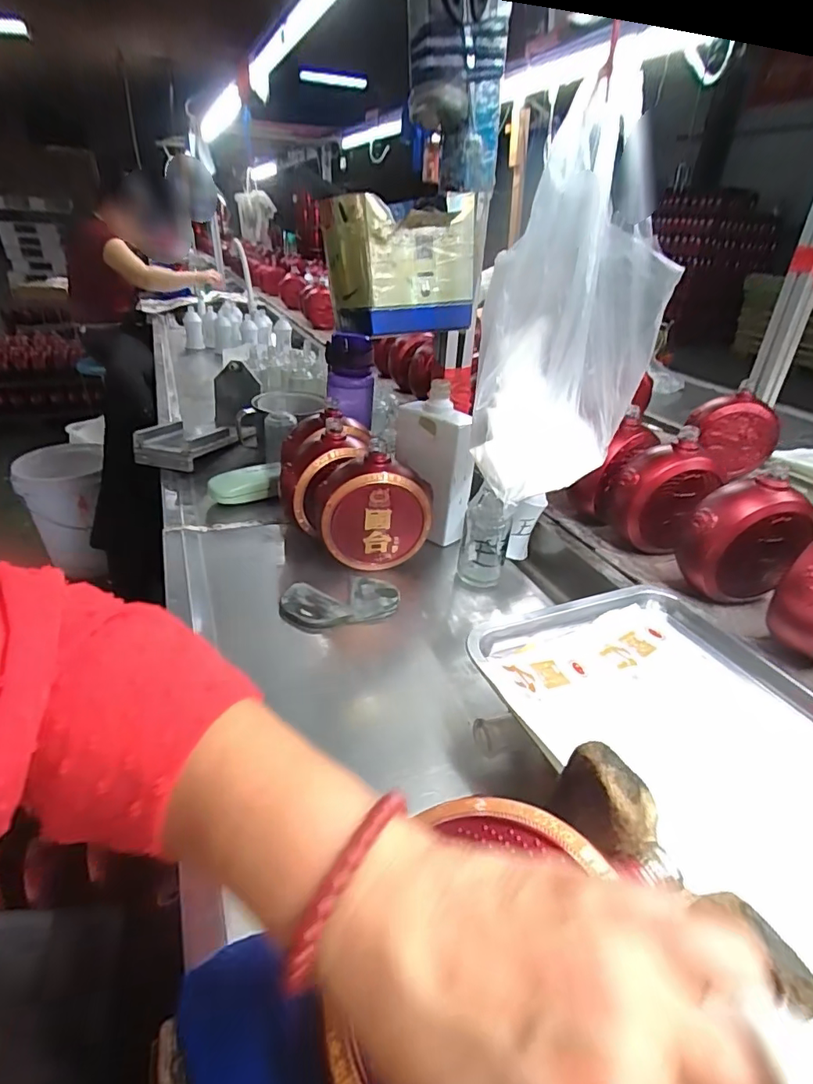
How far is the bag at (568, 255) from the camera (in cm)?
44.9
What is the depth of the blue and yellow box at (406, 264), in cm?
60.8
